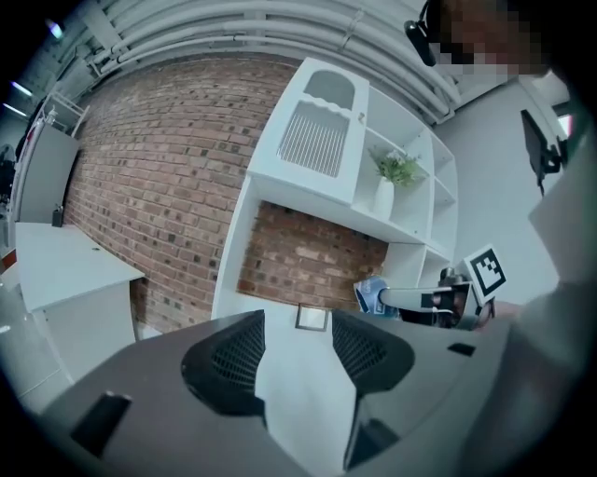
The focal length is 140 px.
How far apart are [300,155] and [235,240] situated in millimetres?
310

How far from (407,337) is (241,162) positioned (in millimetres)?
817

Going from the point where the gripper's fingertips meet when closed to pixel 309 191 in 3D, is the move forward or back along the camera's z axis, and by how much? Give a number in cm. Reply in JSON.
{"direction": "forward", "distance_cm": 26.3}

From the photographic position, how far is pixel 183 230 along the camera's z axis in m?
0.60

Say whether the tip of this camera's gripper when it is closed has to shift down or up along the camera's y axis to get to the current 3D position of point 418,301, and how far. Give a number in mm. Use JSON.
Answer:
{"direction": "down", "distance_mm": 31}

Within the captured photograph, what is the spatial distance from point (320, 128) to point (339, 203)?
9.93 inches

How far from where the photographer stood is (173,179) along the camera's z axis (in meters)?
0.58

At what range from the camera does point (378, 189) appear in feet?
1.67

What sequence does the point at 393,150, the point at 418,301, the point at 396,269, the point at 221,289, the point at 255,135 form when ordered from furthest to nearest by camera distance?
the point at 255,135 > the point at 396,269 > the point at 393,150 > the point at 221,289 > the point at 418,301

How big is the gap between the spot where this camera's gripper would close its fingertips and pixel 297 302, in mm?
662

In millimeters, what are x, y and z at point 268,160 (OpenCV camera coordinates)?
(-79, -211, 346)

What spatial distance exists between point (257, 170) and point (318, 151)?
0.18 meters

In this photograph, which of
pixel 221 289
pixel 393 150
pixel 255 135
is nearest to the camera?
pixel 221 289

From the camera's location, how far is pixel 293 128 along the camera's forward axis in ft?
1.18

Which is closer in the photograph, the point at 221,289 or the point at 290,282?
the point at 221,289

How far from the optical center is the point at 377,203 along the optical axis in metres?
0.50

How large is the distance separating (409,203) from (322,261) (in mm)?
536

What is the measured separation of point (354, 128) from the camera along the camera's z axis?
0.38m

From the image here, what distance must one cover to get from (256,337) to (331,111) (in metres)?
0.60

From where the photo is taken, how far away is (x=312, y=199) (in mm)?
426

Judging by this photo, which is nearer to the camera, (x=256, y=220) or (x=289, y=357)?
(x=289, y=357)

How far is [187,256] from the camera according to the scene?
610 millimetres

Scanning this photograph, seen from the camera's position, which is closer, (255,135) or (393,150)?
(393,150)

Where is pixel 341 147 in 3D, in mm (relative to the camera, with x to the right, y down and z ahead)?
(138, -285, 383)

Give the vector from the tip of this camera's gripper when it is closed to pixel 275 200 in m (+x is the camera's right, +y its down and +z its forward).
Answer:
(-0.098, -0.212, 0.456)

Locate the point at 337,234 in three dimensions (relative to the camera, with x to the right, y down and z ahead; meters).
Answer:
(0.211, -0.026, 0.733)

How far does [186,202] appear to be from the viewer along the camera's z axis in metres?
0.60
